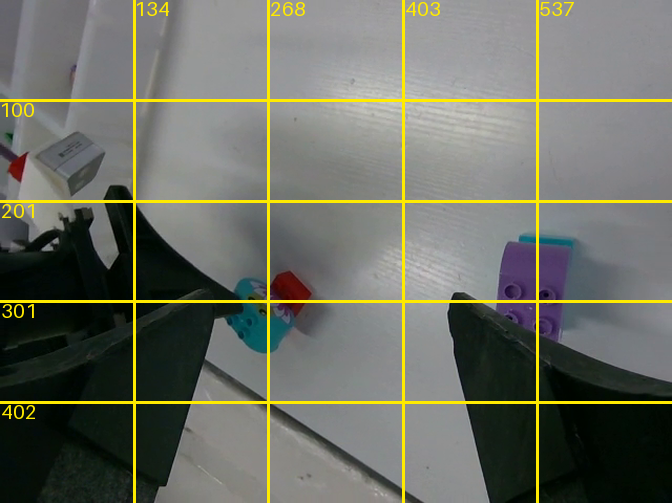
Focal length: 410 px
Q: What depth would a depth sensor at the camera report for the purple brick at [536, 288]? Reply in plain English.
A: The purple brick at [536, 288] sits 21.0 cm from the camera.
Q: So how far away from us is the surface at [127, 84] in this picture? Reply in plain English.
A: The camera sees the surface at [127, 84] at a depth of 43.5 cm.
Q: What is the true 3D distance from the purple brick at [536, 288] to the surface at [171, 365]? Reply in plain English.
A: Straight-line distance, the purple brick at [536, 288] to the surface at [171, 365]: 17.5 cm.
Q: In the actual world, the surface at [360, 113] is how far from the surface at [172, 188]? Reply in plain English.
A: The real-world distance between the surface at [360, 113] and the surface at [172, 188] is approximately 24.9 cm.
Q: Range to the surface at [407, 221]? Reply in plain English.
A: The photo places the surface at [407, 221] at a depth of 32.4 cm.
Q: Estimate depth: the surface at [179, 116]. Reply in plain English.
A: In camera coordinates, the surface at [179, 116] has a depth of 44.5 cm.
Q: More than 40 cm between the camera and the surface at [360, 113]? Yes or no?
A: No.
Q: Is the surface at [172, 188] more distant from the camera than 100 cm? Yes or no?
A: No.
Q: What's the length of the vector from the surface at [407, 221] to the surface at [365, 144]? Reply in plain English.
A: The vector from the surface at [407, 221] to the surface at [365, 144] has a length of 7.2 cm.
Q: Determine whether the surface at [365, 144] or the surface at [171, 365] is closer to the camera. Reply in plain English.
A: Of the surface at [365, 144] and the surface at [171, 365], nearest the camera position is the surface at [171, 365].
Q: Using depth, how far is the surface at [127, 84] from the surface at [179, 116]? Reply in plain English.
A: distance from the surface at [127, 84] to the surface at [179, 116] is roughly 6.2 cm
